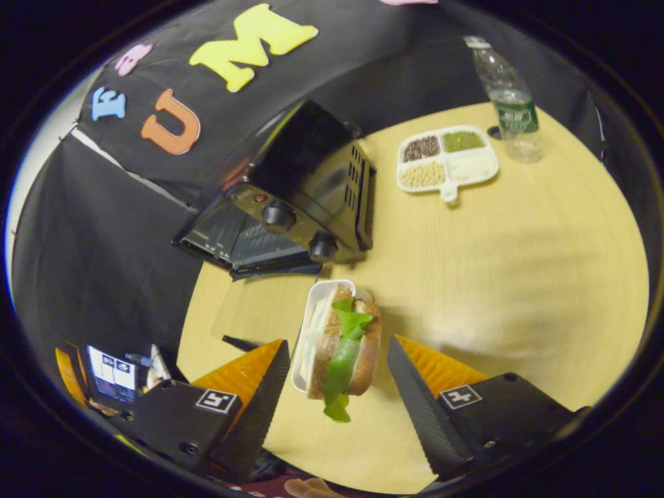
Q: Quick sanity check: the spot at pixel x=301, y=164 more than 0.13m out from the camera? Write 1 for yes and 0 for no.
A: 1
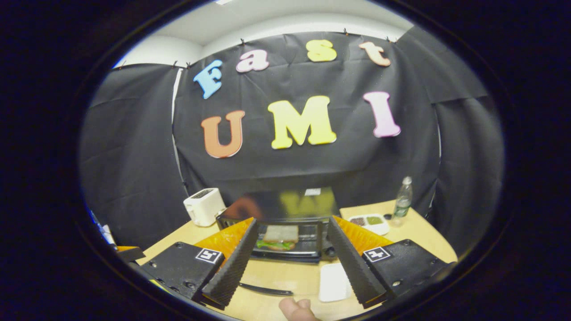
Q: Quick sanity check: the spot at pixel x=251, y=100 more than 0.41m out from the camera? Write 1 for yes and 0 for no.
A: 1
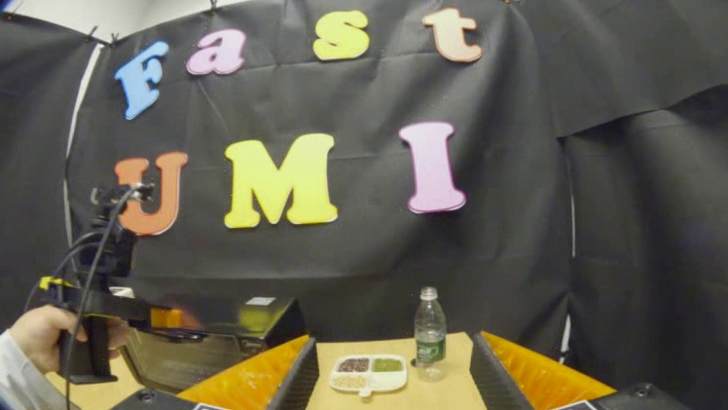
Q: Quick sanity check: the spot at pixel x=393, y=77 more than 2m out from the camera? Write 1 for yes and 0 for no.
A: 0
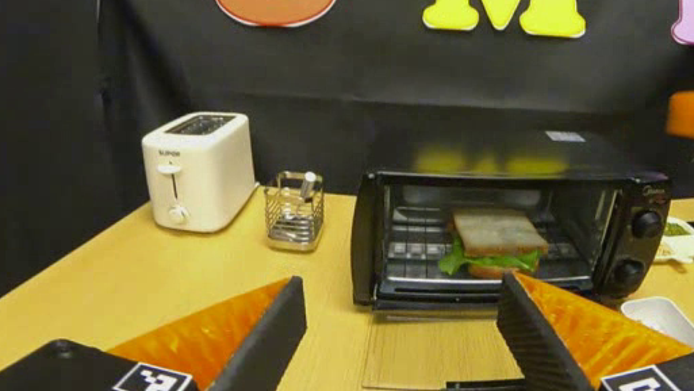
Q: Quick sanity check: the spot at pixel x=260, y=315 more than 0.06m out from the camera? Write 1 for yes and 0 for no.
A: 1
